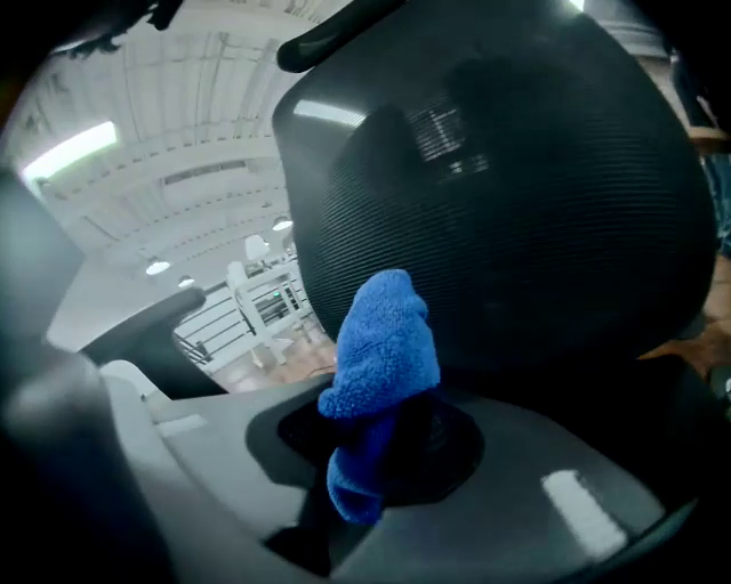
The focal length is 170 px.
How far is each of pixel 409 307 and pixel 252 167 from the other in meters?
3.545

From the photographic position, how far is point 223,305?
6.155 feet

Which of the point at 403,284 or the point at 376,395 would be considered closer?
the point at 376,395

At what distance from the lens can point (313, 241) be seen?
19.6 centimetres

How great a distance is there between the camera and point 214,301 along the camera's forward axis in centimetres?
179.7

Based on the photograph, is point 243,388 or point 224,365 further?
point 224,365

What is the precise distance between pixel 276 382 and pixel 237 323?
143.4 cm

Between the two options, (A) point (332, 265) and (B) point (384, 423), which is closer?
(B) point (384, 423)

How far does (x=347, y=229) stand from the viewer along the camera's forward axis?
0.169 meters

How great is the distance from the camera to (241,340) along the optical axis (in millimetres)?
1967

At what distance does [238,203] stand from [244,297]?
3268mm

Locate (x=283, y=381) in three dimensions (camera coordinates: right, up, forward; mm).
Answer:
(-604, -655, 1070)

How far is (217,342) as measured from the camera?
1766 millimetres

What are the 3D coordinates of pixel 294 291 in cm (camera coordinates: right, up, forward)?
(-107.2, -2.7, 236.1)

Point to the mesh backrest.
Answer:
[515,205]

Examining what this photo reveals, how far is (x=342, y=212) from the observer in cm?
16.6

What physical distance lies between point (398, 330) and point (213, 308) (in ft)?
8.736

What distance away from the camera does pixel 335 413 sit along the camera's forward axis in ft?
0.208
